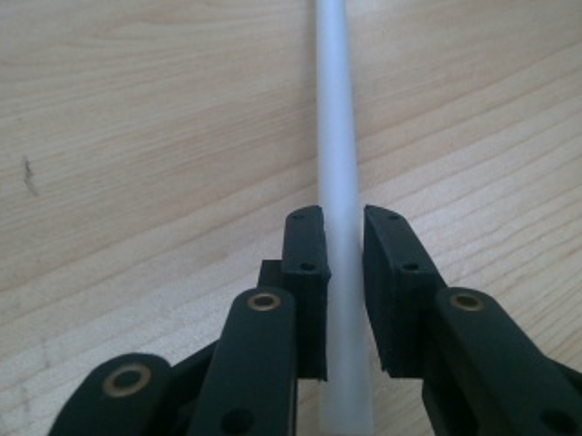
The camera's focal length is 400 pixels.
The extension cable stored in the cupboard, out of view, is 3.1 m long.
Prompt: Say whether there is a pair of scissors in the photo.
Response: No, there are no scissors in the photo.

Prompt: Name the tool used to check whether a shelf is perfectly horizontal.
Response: A spirit level

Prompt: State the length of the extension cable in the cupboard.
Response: The extension cable is 3.1 m long.

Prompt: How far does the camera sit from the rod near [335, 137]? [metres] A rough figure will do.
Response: I'd say 0.13 m.

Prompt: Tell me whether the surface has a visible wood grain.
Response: Yes, the surface has a visible wood grain.

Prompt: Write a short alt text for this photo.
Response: A dark two-fingered gripper is positioned around a long, pale rod on a wood-grain surface.

